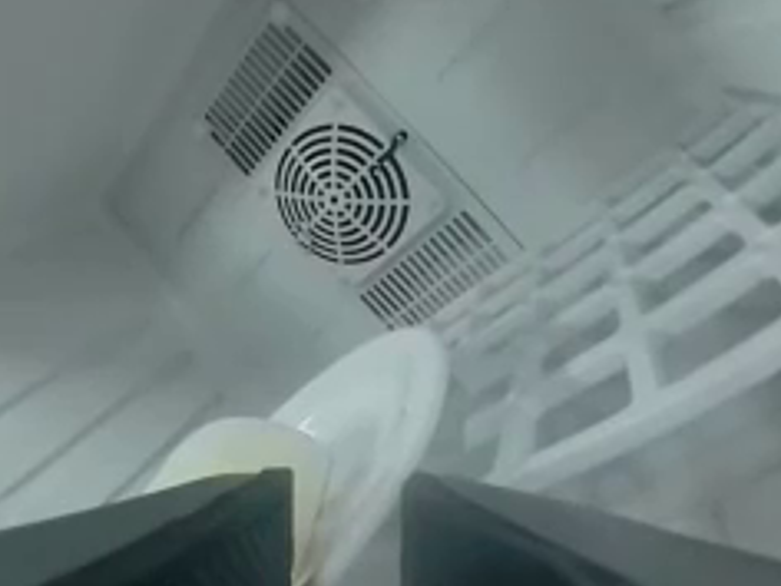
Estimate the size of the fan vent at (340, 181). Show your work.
Physical span: about 7.9 cm
Endpoints: (330, 125), (356, 265)
Apparent span = sqrt((356 - 330)^2 + (265 - 125)^2) = 142 px
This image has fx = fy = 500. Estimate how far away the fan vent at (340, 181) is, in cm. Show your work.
Distance from the camera = focal length * physical span / apparent span = 500 * 7.9 / 142 = 27.8 cm
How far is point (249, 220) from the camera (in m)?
0.312
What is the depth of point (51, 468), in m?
0.237
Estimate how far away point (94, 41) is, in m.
0.222
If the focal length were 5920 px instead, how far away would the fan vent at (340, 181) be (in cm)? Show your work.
Distance from the camera = focal length * physical span / apparent span = 5920 * 7.9 / 142 = 329.4 cm
